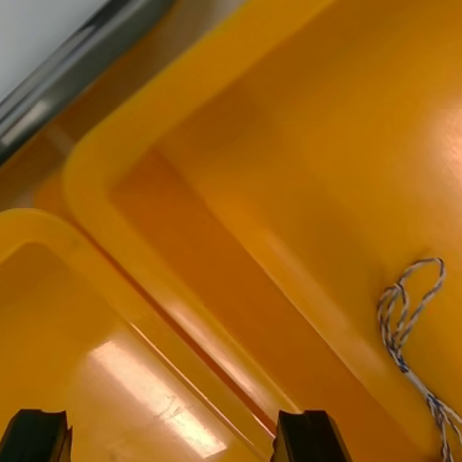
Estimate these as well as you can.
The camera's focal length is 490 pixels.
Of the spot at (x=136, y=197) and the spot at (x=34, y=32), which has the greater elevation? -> The spot at (x=136, y=197).
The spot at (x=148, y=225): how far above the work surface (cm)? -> 5.7 centimeters.
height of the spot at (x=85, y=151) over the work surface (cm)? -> 6.6 centimeters.
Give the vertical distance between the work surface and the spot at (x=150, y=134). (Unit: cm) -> 6.6 centimeters.
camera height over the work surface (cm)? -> 22.4 centimeters.
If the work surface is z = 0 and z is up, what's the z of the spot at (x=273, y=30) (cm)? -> 6.4 centimeters.
